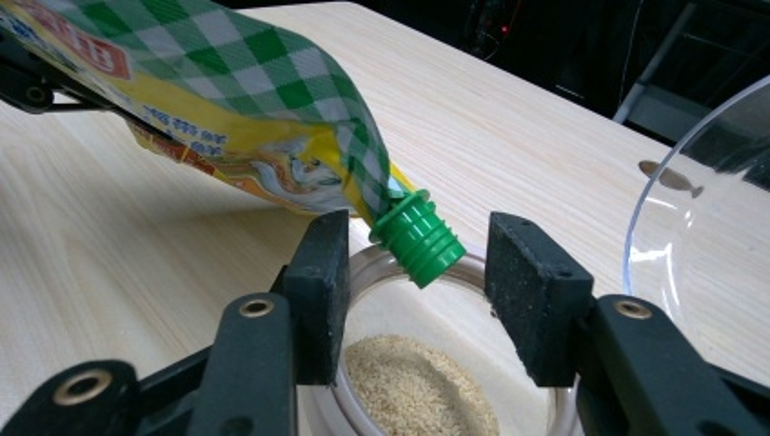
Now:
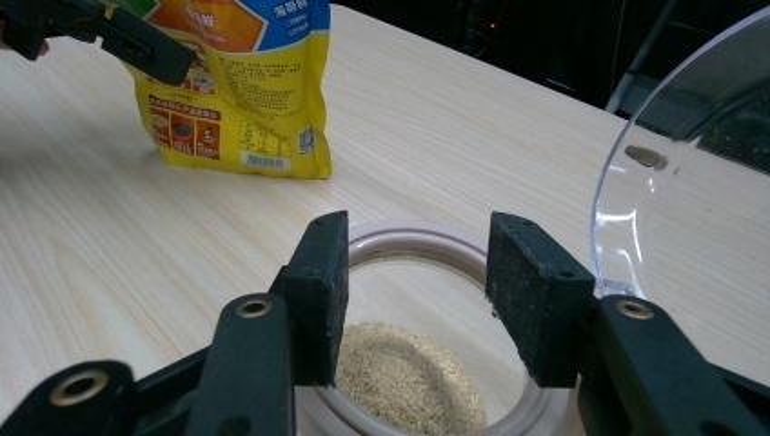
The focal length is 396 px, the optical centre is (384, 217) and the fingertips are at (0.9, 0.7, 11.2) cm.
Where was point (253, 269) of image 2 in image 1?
[266, 273]
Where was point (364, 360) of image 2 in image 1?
[380, 376]
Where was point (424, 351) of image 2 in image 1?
[439, 367]
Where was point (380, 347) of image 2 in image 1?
[397, 363]
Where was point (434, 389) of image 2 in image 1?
[451, 409]
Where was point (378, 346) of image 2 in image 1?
[395, 361]
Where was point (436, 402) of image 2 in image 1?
[453, 422]
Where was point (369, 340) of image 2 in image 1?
[385, 354]
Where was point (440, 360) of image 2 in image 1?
[455, 377]
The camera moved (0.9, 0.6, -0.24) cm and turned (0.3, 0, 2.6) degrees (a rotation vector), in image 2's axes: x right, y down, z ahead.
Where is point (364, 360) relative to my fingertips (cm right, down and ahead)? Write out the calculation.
Same point in image 1: (380, 376)
Lens distortion: small
Corrected for the turn = (380, 376) rotated by (-0.3, 0, -2.6) degrees = (387, 378)
Disparity in x = 387 - 364 = 23 px
Pixels from centre = 387 - 384 = 3 px
Depth = (focal length × move right - pixels from centre × move ahead) / disparity = (396 × 0.9 - 3 × (-0.24)) / 23 = (356.4 - (-0.72)) / 23 = 357.12 / 23 = 15.5 cm
Right of the camera = (x - centre x) × depth / focal length = (364 - 384) × 15.5 / 396 = -0.8 cm
Down from the camera = (y - centre y) × depth / focal length = (360 - 217) × 15.5 / 396 = 5.6 cm
From the fingertips = (right, down, depth) - fingertips = (-0.8, 5.6, 15.5) - (0.9, 0.7, 11.2) = (-1.7, 4.9, 4.3) cm
If I closed now, would that point be between the fingertips? no
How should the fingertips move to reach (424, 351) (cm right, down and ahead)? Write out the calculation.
Same point in image 1: (439, 367)
Lens distortion: small
Corrected for the turn = (439, 367) rotated by (-0.3, 0, -2.6) degrees = (446, 367)
Disparity in x = 446 - 424 = 22 px
Pixels from centre = 446 - 384 = 62 px
Depth = (focal length × move right - pixels from centre × move ahead) / disparity = (396 × 0.9 - 62 × (-0.24)) / 22 = (356.4 - (-14.88)) / 22 = 371.28 / 22 = 16.9 cm
Right of the camera = (x - centre x) × depth / focal length = (424 - 384) × 16.9 / 396 = 1.7 cm
Down from the camera = (y - centre y) × depth / focal length = (351 - 217) × 16.9 / 396 = 5.7 cm
From the fingertips = (right, down, depth) - fingertips = (1.7, 5.7, 16.9) - (0.9, 0.7, 11.2) = (0.8, 5.0, 5.7) cm
If I closed now, would that point be between the fingertips? no
